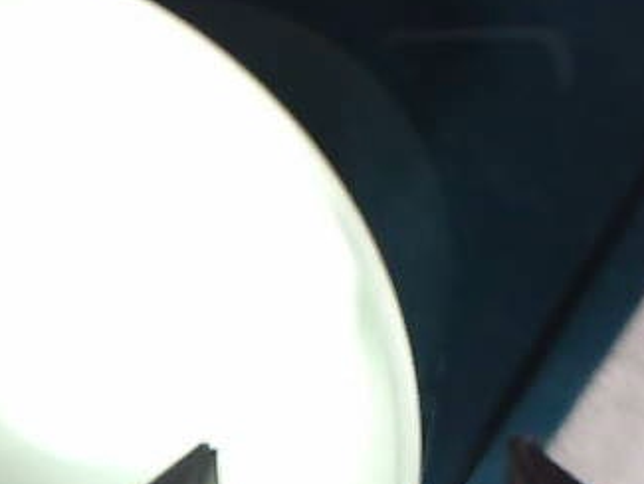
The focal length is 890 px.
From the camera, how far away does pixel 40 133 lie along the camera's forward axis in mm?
173

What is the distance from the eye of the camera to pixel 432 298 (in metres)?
0.171

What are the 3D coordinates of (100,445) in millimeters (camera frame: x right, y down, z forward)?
(-46, 42, 188)

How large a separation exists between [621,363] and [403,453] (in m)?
0.067

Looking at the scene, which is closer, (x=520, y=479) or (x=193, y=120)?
(x=520, y=479)

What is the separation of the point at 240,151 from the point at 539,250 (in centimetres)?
5.9

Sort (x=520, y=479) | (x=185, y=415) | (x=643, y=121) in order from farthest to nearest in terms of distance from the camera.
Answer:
(x=185, y=415), (x=643, y=121), (x=520, y=479)

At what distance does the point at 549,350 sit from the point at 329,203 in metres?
0.070

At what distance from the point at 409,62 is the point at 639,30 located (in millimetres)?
41

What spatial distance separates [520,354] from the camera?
0.560 ft

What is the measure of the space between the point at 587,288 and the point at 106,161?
9.5 cm

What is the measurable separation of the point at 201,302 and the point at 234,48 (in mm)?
50

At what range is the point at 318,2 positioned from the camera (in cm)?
16.5

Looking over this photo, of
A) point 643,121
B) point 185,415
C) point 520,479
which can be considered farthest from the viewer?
point 185,415

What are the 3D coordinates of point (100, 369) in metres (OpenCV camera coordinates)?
(-0.045, 0.026, 0.185)

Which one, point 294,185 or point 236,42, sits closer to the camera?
point 294,185

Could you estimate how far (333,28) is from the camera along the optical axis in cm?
16.6

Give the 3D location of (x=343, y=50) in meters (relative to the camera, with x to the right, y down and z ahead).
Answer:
(0.004, -0.035, 0.166)

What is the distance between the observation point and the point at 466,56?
163 mm

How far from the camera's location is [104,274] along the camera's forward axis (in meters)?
0.181

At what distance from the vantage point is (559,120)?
162 mm

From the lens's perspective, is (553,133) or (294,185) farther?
(553,133)

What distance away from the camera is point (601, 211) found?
16.4cm
